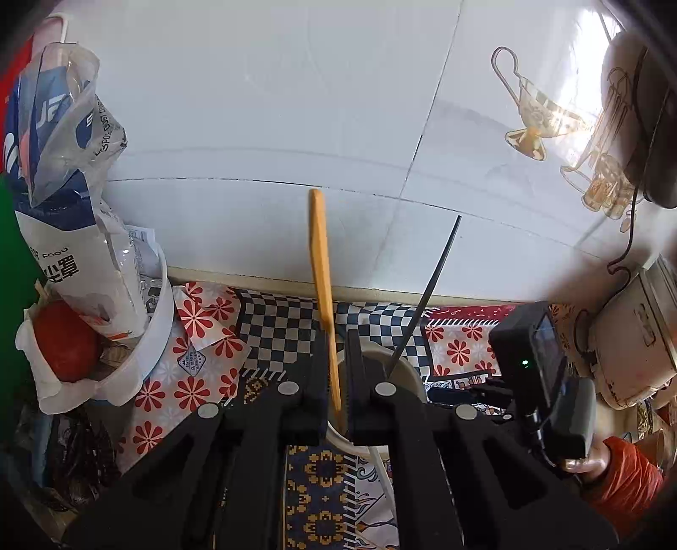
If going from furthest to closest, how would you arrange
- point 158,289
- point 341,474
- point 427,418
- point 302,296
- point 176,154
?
point 302,296
point 158,289
point 341,474
point 176,154
point 427,418

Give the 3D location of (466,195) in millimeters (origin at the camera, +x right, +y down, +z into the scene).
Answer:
(116, -70, 211)

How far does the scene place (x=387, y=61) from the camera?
130 mm

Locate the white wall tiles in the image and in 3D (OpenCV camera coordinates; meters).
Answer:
(271, 106), at (-0.049, -0.119, 0.156)

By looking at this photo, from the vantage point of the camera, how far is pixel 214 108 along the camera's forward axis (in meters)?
0.15

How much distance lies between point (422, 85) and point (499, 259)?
0.729 ft

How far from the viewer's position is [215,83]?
13.5 centimetres

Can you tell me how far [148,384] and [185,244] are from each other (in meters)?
0.17

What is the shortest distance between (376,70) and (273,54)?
7.0cm

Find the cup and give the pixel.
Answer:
(402,364)

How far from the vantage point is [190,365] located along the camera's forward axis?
24.7 centimetres

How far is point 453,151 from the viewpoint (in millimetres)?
180

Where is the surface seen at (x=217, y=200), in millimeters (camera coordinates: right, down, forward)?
(-113, -67, 216)

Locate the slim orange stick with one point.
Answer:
[322,275]

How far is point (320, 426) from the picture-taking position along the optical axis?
0.07 metres

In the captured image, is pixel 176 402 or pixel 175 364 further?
pixel 175 364

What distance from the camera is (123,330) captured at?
15.1cm

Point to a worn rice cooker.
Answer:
[635, 339]

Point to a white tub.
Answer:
[140, 360]

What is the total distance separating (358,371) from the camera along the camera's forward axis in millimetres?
89

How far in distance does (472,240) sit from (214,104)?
275 millimetres

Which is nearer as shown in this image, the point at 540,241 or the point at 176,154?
the point at 176,154

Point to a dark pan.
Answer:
[654, 127]
